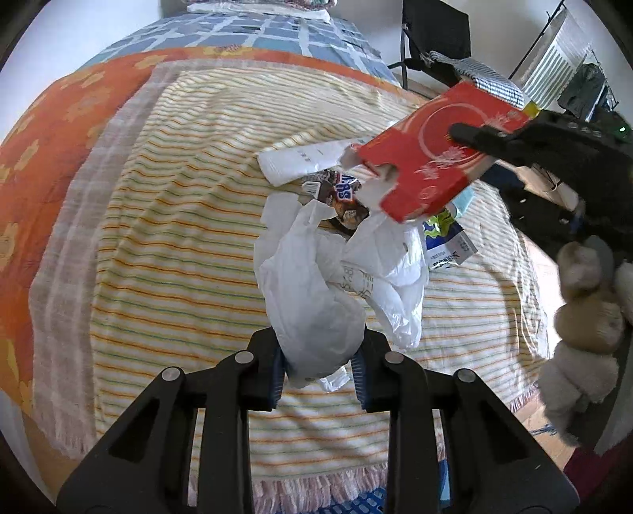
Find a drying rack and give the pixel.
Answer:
(554, 59)

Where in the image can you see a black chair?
[434, 35]

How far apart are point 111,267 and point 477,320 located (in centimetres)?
32.2

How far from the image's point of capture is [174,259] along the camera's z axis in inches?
5.78

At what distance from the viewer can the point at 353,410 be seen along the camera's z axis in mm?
140

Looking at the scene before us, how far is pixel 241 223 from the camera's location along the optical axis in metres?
0.173

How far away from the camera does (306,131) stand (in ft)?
0.769

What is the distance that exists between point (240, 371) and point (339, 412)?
107 millimetres

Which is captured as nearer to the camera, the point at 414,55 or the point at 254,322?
the point at 254,322

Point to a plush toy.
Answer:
[585, 316]

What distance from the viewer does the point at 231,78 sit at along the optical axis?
25.0 centimetres

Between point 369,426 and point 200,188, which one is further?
point 200,188

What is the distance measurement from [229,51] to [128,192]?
37.6 cm

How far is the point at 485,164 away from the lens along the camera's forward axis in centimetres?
11.6

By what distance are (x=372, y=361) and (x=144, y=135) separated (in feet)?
0.871

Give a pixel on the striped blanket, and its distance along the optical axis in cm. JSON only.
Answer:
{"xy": [166, 245], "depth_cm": 14.8}

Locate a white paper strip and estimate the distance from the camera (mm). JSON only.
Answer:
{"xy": [301, 159], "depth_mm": 201}

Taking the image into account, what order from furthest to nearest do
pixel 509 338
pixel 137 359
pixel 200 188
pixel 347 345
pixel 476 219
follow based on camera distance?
pixel 476 219 → pixel 509 338 → pixel 200 188 → pixel 137 359 → pixel 347 345

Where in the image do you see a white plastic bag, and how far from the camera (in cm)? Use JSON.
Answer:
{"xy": [317, 300], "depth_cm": 7.9}

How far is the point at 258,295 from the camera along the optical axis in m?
0.155

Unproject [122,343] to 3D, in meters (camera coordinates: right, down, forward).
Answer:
(-0.124, 0.060, 0.110)

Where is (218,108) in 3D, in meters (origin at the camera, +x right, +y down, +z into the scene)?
(-0.108, -0.155, 0.220)

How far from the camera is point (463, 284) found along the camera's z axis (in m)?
0.215
